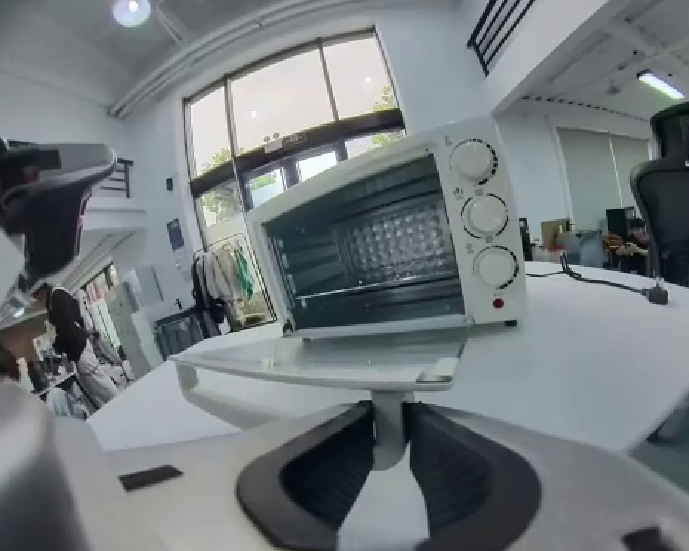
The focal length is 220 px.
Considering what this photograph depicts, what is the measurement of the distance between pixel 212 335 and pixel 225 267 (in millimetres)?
1169

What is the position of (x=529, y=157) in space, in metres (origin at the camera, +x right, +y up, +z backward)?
(2.564, 1.792, -2.330)

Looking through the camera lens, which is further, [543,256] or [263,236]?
[543,256]

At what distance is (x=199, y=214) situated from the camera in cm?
352.5

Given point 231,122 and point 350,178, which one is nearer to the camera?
point 350,178

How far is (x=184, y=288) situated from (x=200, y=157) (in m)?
2.18

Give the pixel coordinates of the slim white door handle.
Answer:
[390,445]

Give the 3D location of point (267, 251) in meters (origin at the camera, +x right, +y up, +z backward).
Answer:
(-0.145, 0.046, -0.419)

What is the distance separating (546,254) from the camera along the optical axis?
2.02m

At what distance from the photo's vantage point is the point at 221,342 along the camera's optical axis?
2.124 ft

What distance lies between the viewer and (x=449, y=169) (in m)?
0.22

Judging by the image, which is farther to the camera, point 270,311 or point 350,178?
point 270,311

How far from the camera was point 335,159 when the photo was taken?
3092mm

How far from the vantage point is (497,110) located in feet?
7.11

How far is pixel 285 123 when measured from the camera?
10.231ft

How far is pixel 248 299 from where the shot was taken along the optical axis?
3410mm

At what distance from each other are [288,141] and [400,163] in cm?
351.6

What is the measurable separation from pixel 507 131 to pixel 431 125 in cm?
112.9
